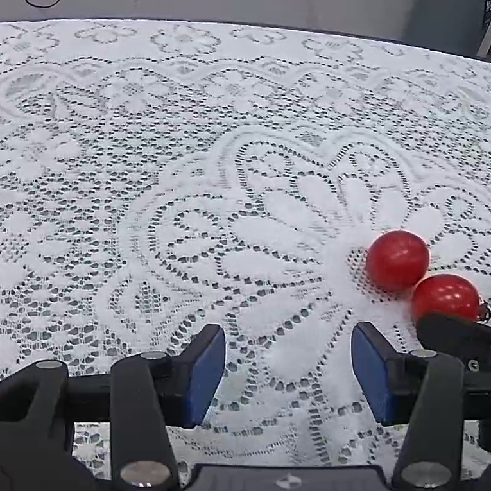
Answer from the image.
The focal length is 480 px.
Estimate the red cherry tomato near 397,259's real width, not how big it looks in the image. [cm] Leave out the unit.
3.2
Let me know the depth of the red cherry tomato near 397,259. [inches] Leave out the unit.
8.7
